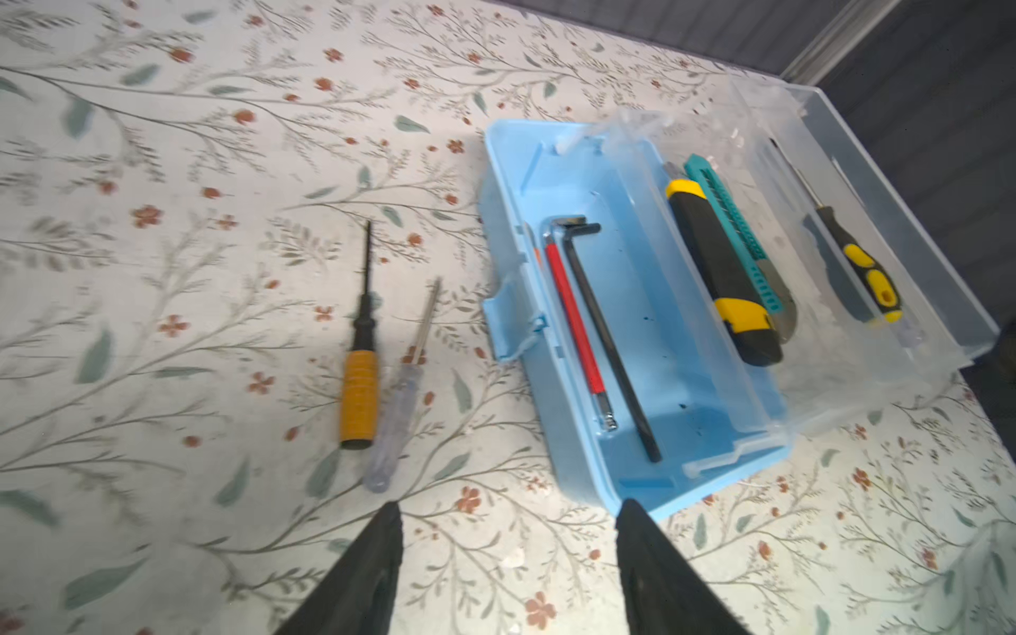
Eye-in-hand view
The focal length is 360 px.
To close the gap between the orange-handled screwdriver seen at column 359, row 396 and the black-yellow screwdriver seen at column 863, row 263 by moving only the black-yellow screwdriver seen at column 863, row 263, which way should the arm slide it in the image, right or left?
Left

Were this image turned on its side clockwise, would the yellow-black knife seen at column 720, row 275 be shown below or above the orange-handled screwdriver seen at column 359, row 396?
Below

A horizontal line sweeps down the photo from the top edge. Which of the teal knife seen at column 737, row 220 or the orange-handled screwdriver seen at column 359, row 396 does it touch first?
The teal knife

